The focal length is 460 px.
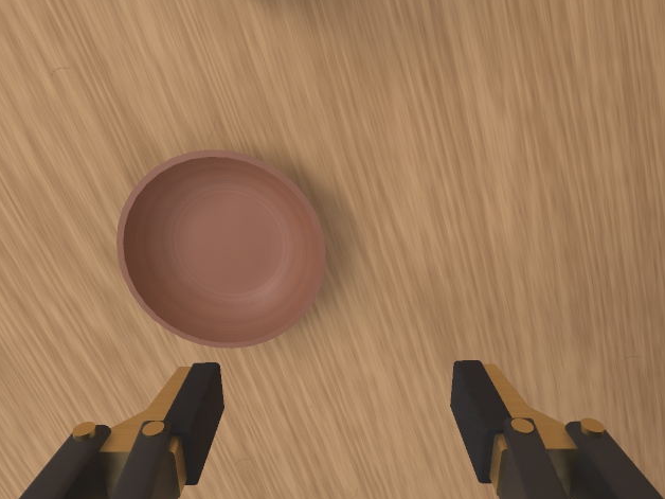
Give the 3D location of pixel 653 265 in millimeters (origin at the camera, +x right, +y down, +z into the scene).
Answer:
(164, 8, 234)

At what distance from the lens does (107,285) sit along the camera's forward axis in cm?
23.8

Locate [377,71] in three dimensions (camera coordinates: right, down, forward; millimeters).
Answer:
(20, -80, 206)

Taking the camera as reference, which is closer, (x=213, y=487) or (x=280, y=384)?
(x=280, y=384)

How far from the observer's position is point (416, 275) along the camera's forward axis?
236 millimetres

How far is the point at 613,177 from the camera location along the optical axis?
22.1 cm

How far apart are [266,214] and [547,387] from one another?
0.599ft

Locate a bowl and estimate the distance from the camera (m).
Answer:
[220, 249], 0.228 m

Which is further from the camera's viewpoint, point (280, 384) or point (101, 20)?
point (280, 384)

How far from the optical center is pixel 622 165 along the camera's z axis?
0.718ft

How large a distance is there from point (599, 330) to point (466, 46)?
16.3 cm

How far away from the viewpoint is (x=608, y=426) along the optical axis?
0.867 feet

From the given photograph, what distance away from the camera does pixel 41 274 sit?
23.6 centimetres

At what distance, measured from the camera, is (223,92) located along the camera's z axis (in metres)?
0.209

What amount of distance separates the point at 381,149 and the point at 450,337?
0.107 metres

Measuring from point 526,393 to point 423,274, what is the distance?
95mm

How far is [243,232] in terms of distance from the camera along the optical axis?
0.225 meters

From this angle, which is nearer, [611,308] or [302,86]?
[302,86]
